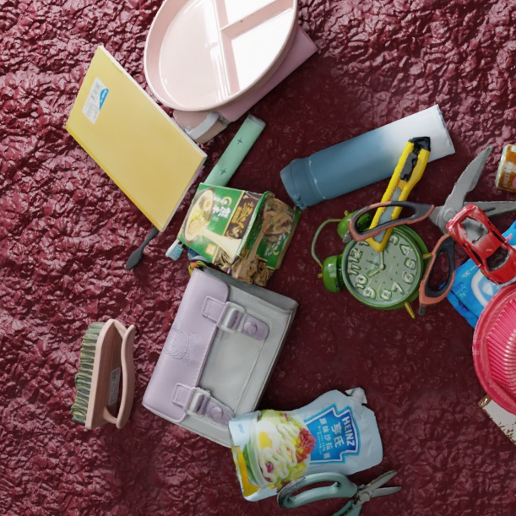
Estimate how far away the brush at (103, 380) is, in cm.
104.8
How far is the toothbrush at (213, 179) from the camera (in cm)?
102.8
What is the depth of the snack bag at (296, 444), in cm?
98.7
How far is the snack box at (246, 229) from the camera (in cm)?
98.4
